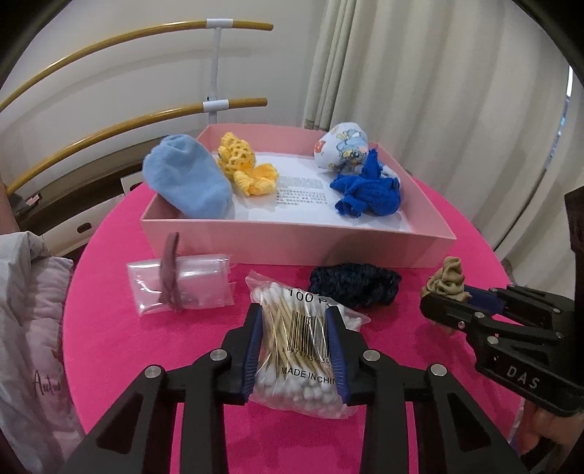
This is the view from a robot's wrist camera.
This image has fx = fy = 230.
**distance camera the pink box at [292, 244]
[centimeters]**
20.2

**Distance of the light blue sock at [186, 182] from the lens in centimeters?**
22.3

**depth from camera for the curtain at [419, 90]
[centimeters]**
81.3

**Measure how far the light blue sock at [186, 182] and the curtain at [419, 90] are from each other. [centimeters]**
120.0

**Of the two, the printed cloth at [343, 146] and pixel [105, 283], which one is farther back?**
printed cloth at [343, 146]

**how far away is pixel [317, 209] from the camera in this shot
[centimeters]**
29.7

